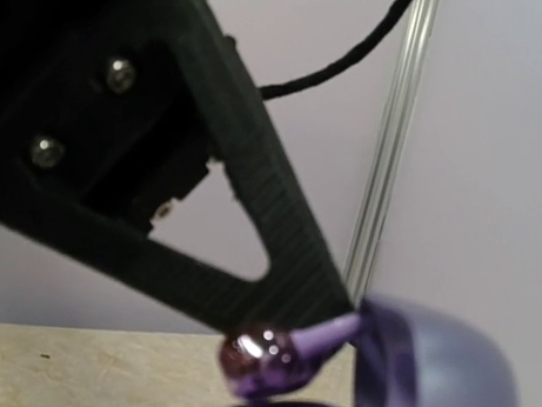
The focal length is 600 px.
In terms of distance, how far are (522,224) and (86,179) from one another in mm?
719

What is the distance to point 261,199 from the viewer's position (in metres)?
0.108

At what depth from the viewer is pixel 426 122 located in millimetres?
918

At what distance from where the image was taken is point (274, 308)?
0.104 metres

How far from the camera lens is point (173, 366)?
69.1 centimetres

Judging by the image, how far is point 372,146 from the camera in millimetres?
964

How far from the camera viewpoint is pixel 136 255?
106mm

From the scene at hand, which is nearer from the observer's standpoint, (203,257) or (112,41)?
(112,41)

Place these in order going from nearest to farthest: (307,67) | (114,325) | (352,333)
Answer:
(352,333) < (114,325) < (307,67)

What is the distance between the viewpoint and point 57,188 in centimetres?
11.3

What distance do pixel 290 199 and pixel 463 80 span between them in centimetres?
82.4

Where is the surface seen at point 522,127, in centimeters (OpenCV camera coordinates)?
(33.3, -10.2, 76.0)

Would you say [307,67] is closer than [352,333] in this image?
No

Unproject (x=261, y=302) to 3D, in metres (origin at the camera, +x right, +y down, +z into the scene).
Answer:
(-0.002, 0.017, 0.104)

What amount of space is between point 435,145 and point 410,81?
4.71 inches

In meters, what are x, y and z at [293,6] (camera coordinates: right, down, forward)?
(0.032, -0.281, 0.837)

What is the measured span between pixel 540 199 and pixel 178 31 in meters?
0.709

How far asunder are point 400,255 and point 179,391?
17.44 inches

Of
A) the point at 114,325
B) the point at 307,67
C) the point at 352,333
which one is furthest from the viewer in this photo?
the point at 307,67

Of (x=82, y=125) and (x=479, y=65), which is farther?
(x=479, y=65)

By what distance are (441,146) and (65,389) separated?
625 mm

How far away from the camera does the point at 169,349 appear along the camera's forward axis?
2.421 feet

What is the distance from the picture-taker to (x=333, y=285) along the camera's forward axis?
0.105 meters
